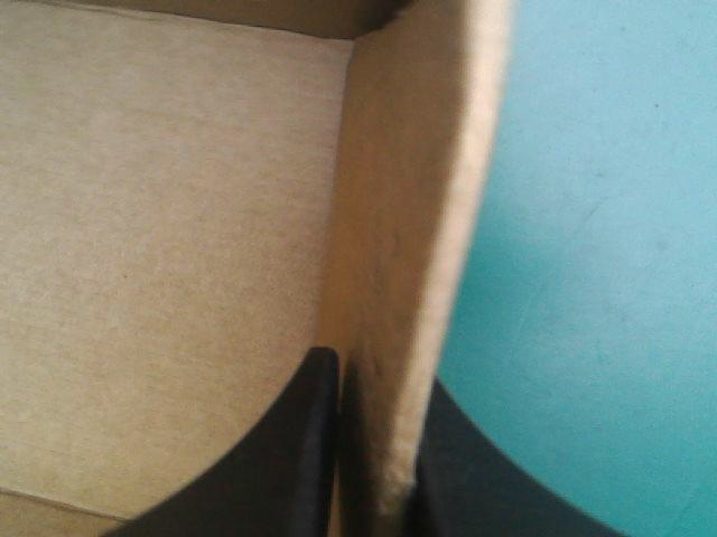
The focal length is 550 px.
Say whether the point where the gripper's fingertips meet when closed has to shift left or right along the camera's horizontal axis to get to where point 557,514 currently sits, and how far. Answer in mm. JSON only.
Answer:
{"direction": "right", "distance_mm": 22}

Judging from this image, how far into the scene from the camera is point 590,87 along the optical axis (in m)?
0.156

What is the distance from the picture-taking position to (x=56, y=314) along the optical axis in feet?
0.616

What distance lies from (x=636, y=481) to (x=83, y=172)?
0.200 m

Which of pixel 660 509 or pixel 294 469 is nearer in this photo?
pixel 294 469

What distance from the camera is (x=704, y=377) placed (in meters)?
0.167

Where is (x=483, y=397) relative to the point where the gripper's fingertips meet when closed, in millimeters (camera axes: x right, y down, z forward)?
(39, 18, 55)

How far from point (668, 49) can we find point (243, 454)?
149 mm

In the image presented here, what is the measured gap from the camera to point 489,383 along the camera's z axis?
17.7cm

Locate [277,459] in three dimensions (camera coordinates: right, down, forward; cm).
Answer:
(-1.1, 3.0, 7.6)

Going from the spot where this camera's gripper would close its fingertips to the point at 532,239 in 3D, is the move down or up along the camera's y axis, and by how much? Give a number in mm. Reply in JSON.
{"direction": "up", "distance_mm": 33}

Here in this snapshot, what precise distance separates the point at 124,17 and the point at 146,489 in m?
0.155

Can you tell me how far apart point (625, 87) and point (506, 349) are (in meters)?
0.083

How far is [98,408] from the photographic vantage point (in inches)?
7.54

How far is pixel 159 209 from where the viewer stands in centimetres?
17.6

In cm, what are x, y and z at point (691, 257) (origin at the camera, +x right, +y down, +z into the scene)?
(9.6, 0.4, 16.1)

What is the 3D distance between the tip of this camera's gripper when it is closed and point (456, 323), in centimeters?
6.1

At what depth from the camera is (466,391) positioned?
7.02 inches

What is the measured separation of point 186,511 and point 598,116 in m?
0.144

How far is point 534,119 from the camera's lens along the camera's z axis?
0.523 feet

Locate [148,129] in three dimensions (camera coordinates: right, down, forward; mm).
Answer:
(-64, -35, 172)

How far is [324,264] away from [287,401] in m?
0.080

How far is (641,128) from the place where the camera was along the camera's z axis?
156mm

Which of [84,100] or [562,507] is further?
[84,100]
